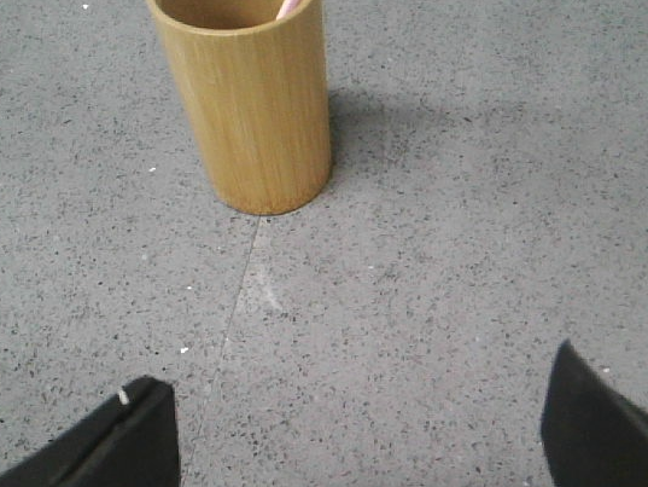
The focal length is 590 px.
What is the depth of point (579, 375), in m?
0.11
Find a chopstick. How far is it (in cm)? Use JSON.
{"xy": [291, 0], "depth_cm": 28.8}
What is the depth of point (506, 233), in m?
0.35
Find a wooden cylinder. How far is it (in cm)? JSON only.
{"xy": [247, 69], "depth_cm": 27.5}
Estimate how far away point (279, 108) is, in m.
0.30
